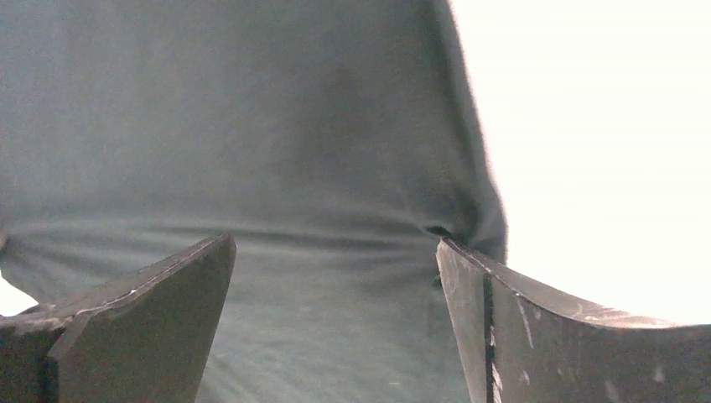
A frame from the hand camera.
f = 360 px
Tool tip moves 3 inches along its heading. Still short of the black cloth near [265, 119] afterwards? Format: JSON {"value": false}
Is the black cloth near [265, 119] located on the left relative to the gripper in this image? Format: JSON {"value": true}
